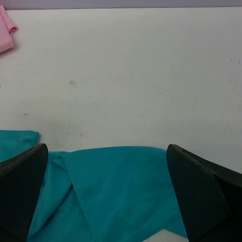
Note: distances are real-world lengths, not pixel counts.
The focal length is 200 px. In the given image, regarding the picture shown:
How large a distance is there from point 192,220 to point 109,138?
291 millimetres

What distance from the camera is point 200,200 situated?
0.310 ft

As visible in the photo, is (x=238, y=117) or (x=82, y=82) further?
(x=82, y=82)

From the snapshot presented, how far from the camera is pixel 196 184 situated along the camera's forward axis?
9.9cm

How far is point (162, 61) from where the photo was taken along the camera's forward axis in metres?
0.45

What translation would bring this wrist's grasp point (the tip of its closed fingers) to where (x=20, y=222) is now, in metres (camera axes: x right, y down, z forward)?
(-0.040, 0.036, -0.048)

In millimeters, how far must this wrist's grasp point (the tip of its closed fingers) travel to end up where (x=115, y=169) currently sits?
201

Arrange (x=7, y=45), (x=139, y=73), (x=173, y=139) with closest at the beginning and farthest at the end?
1. (x=173, y=139)
2. (x=139, y=73)
3. (x=7, y=45)

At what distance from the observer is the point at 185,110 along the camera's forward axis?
396 millimetres

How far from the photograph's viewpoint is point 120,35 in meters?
0.50

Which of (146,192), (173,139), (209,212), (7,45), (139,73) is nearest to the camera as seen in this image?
(209,212)

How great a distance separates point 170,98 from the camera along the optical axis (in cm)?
41.1

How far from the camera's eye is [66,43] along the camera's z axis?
1.681 feet

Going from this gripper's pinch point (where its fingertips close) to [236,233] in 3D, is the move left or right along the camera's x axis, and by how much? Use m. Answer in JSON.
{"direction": "right", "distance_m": 0.054}

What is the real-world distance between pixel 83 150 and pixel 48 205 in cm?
10.8

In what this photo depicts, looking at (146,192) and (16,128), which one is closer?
(146,192)

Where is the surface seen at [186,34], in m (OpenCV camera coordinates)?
(0.155, -0.207, 0.480)

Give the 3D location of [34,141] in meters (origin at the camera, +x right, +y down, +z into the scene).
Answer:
(-0.177, 0.042, 0.395)

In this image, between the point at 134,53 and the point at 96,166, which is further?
the point at 134,53

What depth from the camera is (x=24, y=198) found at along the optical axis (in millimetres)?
107

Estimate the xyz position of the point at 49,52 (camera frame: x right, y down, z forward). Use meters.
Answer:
(-0.188, -0.179, 0.505)

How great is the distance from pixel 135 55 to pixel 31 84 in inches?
10.22

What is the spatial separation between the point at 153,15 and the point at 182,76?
0.21 metres

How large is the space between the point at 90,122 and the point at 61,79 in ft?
0.46

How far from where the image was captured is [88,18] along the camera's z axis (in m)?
0.55

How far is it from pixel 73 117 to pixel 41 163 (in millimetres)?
291

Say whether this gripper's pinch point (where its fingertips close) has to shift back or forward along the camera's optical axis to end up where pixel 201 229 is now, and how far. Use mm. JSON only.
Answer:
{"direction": "back", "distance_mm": 55}
